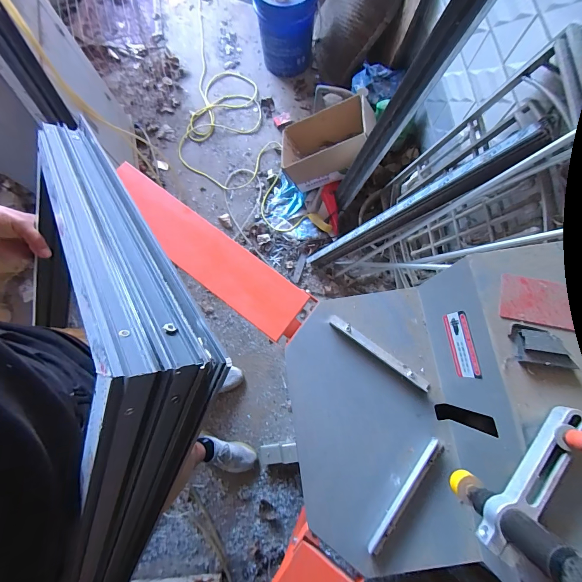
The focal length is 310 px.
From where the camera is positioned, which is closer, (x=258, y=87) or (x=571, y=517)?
(x=571, y=517)

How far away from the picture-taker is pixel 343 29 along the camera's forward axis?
1.534 meters

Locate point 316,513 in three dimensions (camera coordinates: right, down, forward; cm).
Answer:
(4.9, 42.0, 58.5)

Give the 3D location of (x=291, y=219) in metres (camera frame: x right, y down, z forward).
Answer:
(0.003, -0.355, 1.547)

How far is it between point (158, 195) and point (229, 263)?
0.770 ft

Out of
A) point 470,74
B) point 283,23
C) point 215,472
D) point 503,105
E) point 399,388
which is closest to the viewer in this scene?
point 399,388

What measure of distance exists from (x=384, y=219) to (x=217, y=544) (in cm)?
145.5

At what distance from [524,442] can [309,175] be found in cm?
128.5

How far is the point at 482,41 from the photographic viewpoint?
1010 mm

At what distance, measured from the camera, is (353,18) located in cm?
147.8

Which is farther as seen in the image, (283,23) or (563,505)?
(283,23)

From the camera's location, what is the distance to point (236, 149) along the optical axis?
5.465ft

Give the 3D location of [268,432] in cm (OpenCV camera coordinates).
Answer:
(-9.6, 60.6, 133.3)

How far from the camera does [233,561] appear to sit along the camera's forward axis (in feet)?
4.121

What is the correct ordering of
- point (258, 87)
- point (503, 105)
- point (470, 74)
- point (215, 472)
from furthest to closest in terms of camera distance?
point (258, 87) → point (215, 472) → point (470, 74) → point (503, 105)

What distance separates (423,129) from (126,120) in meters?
1.429

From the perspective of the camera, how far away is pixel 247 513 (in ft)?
4.256

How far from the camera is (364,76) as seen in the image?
1.482 metres

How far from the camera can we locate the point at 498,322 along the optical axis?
43.8 centimetres

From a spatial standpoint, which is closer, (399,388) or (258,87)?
(399,388)

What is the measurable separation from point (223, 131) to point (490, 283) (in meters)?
1.659

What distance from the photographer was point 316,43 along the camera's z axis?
170.7 centimetres

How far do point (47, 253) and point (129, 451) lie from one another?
0.482m
